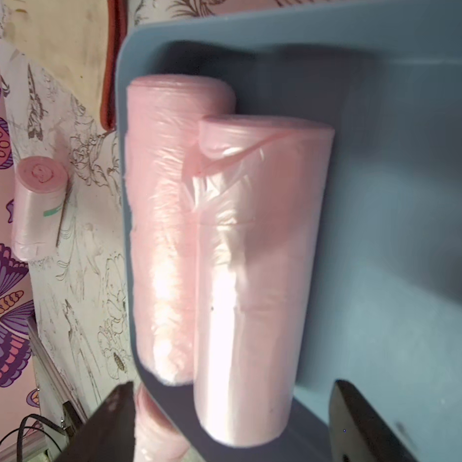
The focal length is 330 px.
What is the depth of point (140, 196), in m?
0.149
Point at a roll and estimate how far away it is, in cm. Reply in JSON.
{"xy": [169, 100], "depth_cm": 13.0}
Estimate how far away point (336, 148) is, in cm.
12.6
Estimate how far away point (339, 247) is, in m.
0.133
